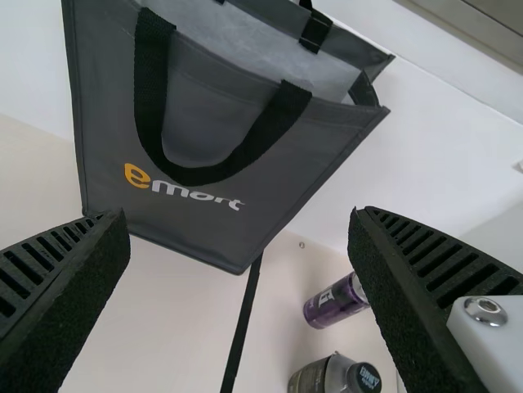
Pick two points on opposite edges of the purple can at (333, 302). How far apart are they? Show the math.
Real size ≈ 5.4 cm
Endpoints: (326, 288), (342, 319)
Apparent size = √((342 - 326)² + (319 - 288)²) = 35 px
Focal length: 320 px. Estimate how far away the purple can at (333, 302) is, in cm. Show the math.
Depth = focal length × real size / apparent size = 320 × 5.4 / 35 = 49.4 cm
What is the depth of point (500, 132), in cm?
42.9
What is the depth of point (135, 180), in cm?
39.9
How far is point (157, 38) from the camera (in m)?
0.229
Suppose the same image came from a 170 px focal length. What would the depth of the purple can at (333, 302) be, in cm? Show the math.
Depth = focal length × real size / apparent size = 170 × 5.4 / 35 = 26.2 cm
